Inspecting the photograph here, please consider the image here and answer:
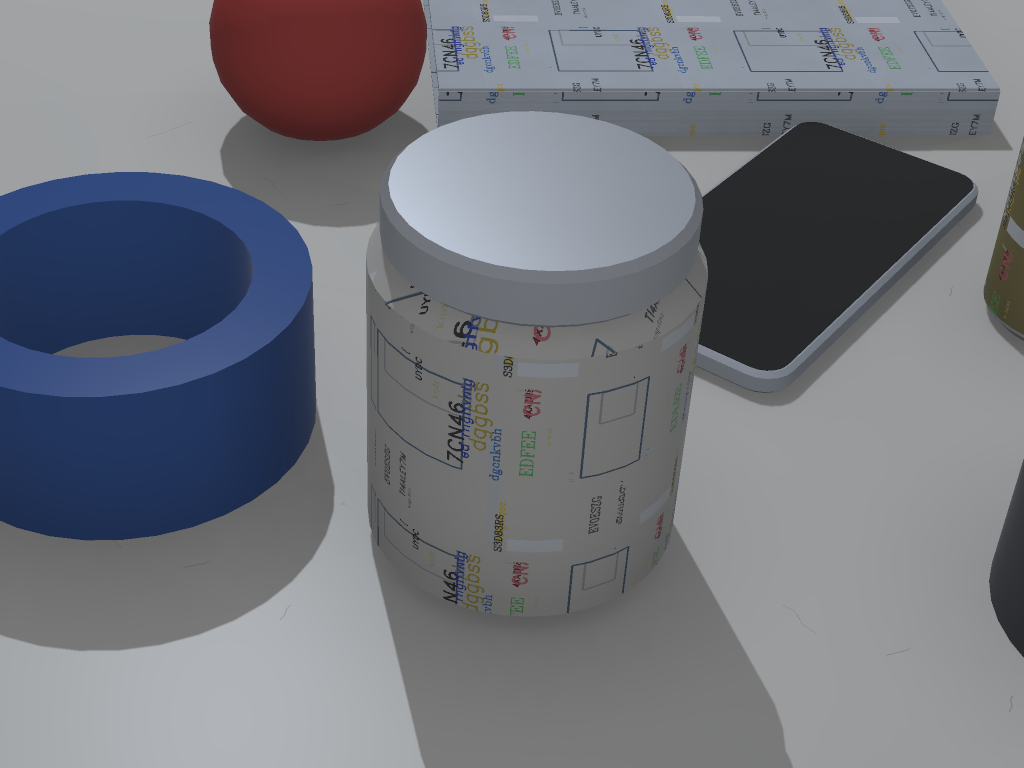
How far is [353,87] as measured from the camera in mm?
576

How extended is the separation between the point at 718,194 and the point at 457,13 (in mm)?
145

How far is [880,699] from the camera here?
0.412 metres

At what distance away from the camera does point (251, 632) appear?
419mm

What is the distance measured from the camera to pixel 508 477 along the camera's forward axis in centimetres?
39.2

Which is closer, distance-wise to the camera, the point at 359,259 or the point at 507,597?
the point at 507,597

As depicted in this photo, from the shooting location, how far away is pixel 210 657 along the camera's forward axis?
0.412m

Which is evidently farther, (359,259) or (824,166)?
(824,166)

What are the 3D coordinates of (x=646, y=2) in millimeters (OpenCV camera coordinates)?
(54, -153, 677)

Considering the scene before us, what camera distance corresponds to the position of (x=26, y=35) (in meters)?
0.670

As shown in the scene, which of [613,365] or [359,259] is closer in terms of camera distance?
[613,365]

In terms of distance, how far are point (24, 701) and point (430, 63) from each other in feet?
1.130

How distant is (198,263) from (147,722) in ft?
0.499

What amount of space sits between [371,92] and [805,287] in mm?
164

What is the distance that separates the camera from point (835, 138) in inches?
24.30

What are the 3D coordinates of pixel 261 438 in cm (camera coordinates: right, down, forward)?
(-6.7, 1.5, 45.0)

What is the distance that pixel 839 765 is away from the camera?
0.395m
